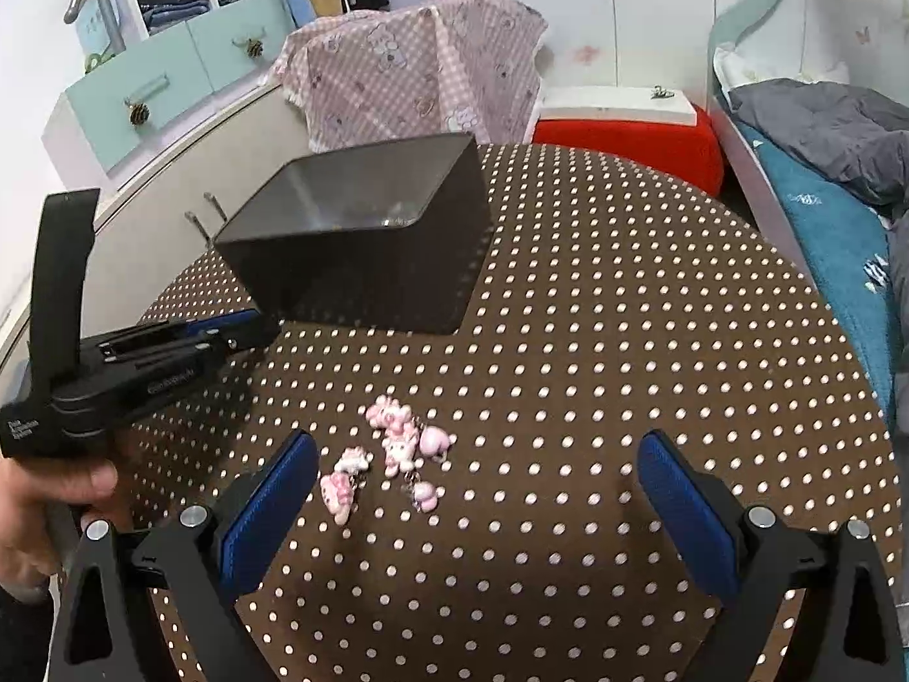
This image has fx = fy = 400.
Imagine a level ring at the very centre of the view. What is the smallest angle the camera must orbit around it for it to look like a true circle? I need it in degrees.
41 degrees
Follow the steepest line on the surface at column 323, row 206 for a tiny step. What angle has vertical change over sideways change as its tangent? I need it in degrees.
1 degree
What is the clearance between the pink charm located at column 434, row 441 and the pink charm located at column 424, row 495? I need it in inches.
0.5 inches
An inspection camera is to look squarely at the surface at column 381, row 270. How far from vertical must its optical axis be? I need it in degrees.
88 degrees
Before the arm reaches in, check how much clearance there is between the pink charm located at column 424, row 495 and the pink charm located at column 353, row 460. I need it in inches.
1.0 inches
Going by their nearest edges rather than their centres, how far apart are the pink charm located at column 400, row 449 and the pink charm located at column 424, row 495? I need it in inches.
0.4 inches
